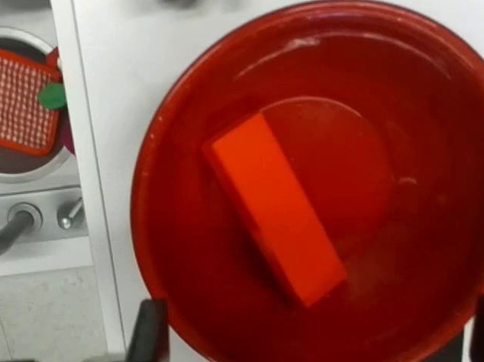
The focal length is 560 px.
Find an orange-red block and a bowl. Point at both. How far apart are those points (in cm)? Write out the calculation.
Orange-red block: pixel (280, 209), depth ≈ 24.2 cm
Bowl: pixel (421, 213), depth ≈ 25.2 cm
Difference across the image ≈ 6.4 cm
Depth difference = 25.2 - 24.2 = 1.0 cm
Straight-line distance = sqrt(difference across the image^2 + depth difference^2) = sqrt(6.4^2 + 1.0^2) = 6.5 cm
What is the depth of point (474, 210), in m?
0.232
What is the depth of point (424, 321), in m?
0.235
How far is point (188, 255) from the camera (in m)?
0.245
